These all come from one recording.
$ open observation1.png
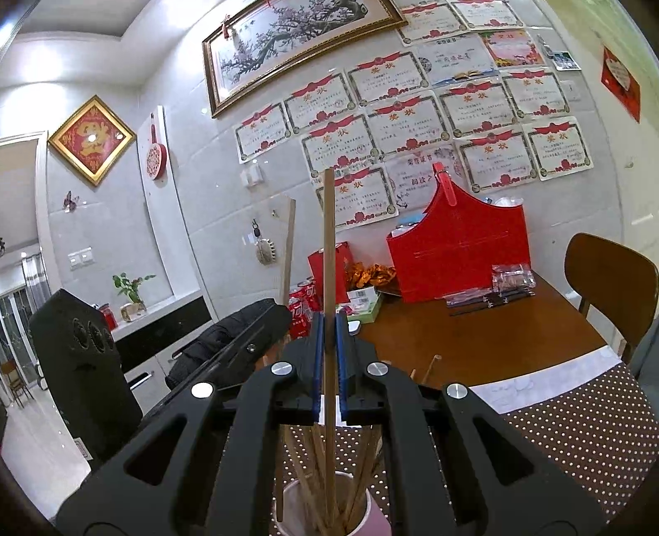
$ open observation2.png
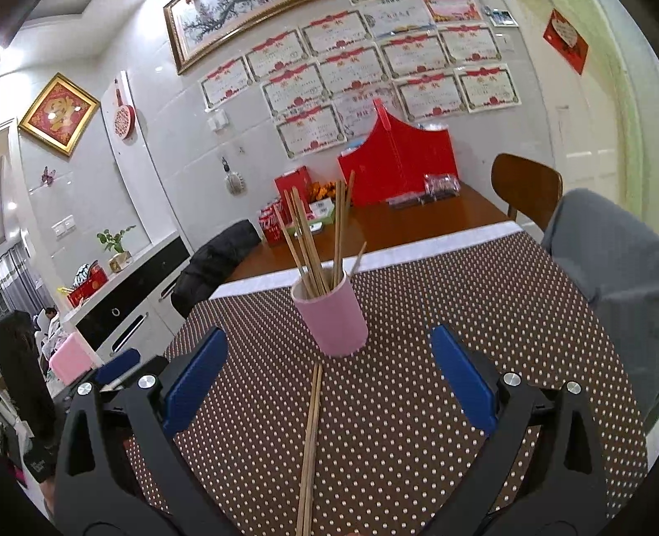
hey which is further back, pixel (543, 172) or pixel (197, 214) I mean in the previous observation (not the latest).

Pixel (197, 214).

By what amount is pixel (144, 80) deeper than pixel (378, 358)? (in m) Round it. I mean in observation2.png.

0.55m.

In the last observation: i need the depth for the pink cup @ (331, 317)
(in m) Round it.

0.33m.

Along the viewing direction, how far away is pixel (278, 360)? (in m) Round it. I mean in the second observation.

0.39m.

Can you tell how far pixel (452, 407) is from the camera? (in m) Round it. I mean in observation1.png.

0.06m.

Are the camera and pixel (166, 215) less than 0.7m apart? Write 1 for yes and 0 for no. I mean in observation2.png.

0

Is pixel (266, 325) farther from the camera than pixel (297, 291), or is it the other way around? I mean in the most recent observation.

Pixel (266, 325).

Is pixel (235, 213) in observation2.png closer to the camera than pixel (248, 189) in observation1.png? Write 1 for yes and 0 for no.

0

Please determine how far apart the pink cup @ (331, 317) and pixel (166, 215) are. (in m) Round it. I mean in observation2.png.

1.46m.

